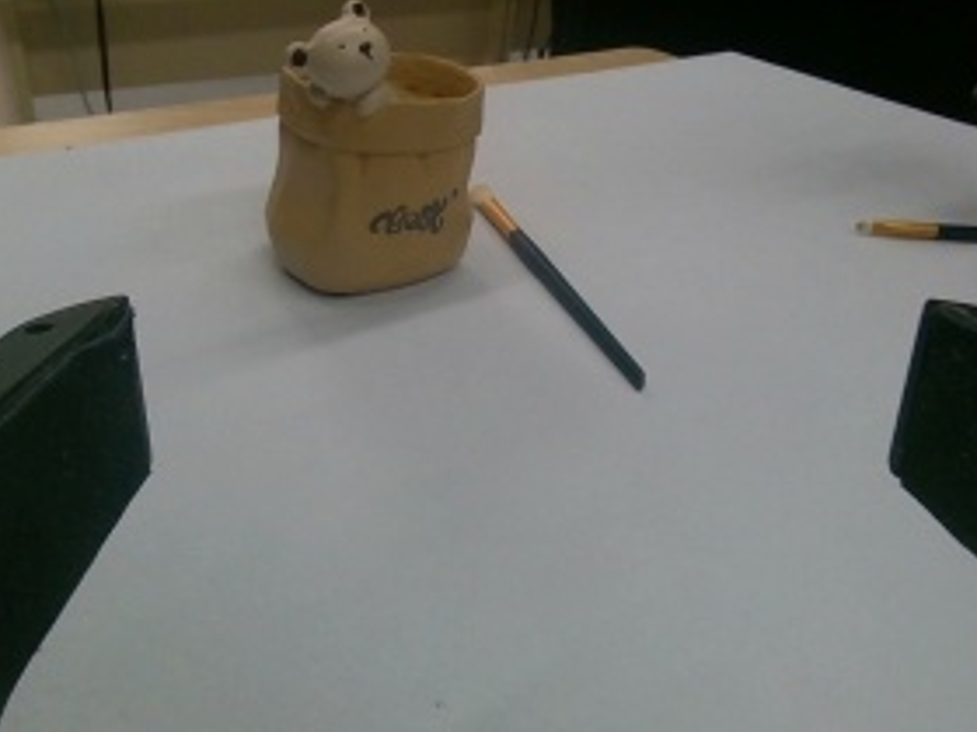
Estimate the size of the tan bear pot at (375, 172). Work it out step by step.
Actual span ≈ 9.4 cm
Edges: (361, 294), (387, 37)
Span in pixels = √((387 - 361)² + (294 - 37)²) = 258 px
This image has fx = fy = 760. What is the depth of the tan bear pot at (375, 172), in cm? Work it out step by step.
Distance from the camera = focal length · actual span / span in pixels = 760 · 9.4 / 258 = 27.7 cm
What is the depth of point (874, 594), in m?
0.196
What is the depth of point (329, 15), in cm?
169.2
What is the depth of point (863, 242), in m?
0.381
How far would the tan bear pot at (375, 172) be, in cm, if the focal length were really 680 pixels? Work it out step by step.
Distance from the camera = focal length · actual span / span in pixels = 680 · 9.4 / 258 = 24.8 cm
